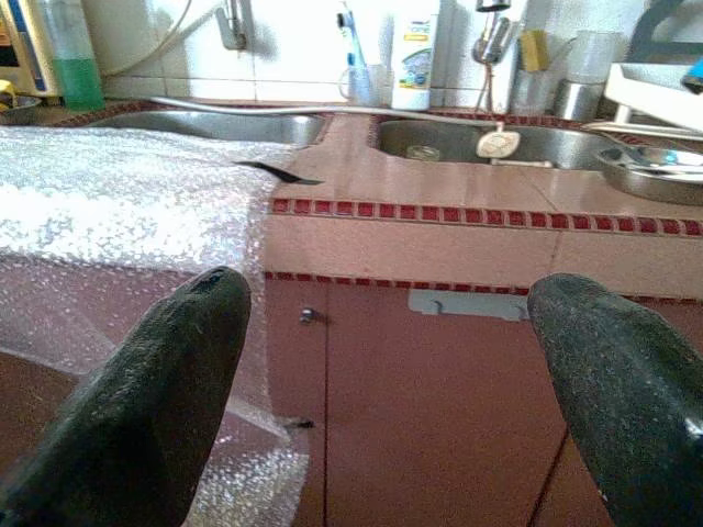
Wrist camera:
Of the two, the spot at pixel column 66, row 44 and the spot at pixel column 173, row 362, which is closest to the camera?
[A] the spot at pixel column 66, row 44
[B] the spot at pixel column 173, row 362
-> [B] the spot at pixel column 173, row 362
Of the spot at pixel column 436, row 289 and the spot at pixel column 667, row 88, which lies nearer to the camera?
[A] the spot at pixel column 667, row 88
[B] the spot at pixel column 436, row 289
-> [B] the spot at pixel column 436, row 289
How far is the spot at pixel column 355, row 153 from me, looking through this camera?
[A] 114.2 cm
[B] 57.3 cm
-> [B] 57.3 cm
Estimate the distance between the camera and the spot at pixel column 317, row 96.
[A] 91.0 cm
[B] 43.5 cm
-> [A] 91.0 cm
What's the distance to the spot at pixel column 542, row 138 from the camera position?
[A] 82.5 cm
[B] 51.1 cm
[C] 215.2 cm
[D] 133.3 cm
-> [A] 82.5 cm
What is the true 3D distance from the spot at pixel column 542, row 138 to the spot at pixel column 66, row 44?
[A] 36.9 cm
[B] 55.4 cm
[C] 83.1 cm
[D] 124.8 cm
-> [C] 83.1 cm
